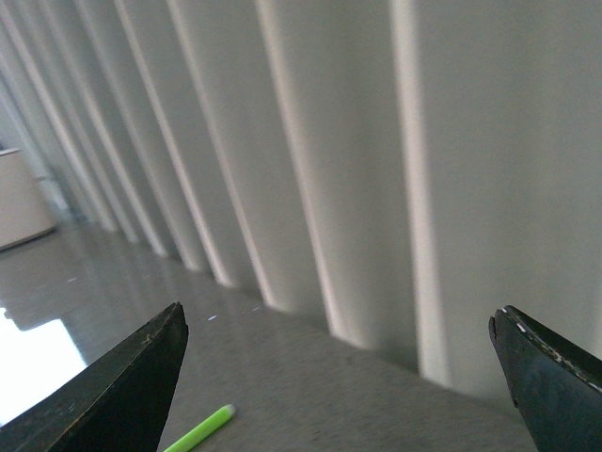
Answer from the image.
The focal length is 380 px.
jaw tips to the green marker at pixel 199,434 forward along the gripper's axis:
17.4 cm.
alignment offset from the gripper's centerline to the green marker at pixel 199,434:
Left 12.4 cm, down 34.3 cm.
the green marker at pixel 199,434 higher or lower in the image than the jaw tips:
Lower.
